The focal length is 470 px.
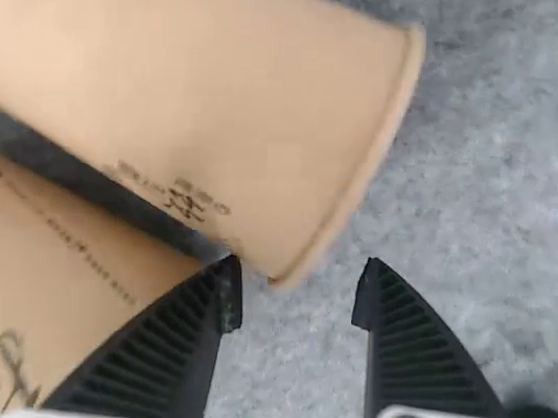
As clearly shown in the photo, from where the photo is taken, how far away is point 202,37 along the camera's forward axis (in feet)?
0.327

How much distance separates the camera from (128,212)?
0.163 m

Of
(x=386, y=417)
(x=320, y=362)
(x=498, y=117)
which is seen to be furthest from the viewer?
(x=320, y=362)

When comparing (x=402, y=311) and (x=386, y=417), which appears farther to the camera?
(x=402, y=311)

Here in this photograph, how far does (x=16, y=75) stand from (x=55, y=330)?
0.061m

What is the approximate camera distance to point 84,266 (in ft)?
0.371

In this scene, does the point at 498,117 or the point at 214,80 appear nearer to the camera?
the point at 214,80

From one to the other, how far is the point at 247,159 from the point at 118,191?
75 millimetres

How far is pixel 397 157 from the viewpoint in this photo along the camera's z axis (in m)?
0.167

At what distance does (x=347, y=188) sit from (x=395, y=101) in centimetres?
2.0

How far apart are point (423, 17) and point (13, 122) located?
0.450ft

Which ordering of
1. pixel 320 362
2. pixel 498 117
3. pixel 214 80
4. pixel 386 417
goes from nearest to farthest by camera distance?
pixel 386 417 < pixel 214 80 < pixel 498 117 < pixel 320 362

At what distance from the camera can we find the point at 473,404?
8.4 cm

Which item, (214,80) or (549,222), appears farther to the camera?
(549,222)

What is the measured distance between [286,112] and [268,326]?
108mm

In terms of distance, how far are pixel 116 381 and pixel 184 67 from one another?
6.4 cm

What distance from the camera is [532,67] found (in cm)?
16.2

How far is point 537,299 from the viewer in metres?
0.191

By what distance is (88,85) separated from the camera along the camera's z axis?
10.8 cm

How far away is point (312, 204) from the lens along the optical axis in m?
0.103

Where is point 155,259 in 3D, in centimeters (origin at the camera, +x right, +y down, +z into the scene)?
(-3.3, 1.3, 12.5)

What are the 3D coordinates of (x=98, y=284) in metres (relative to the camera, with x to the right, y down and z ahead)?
(-0.042, 0.018, 0.111)

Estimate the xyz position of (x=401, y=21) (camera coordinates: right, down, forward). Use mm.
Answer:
(40, -61, 153)
